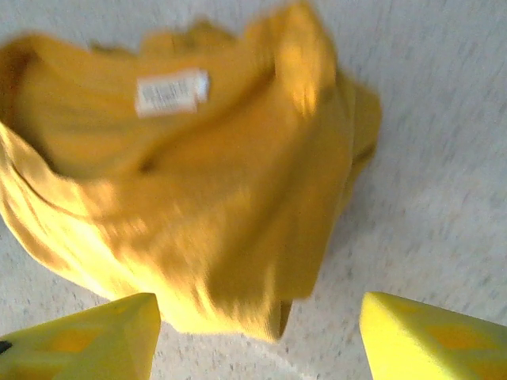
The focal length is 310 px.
Along the gripper's pointing direction, how far is the fingertip plane from the white tag near [175, 93]?
3.1 inches
In the hand cam, gripper up or down to aim squarely at the white tag near [175, 93]?
up
For the white tag near [175, 93], what's the left/right correction for the gripper?
left by 1.5 inches
